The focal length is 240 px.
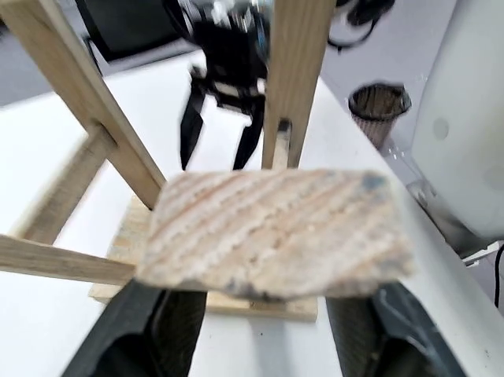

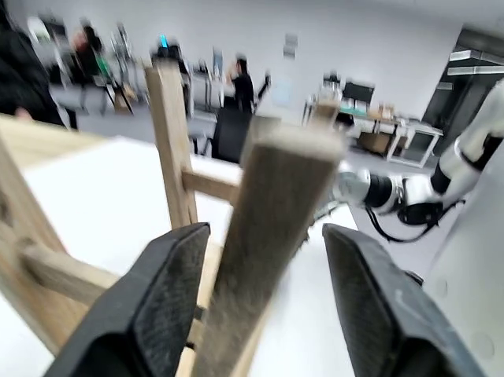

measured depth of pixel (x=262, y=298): 8.9cm
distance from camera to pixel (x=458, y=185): 33.5cm
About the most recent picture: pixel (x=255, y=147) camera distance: 6.3cm
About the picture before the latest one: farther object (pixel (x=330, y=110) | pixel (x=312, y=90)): Pixel (x=330, y=110)
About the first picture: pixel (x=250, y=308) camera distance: 23.3cm
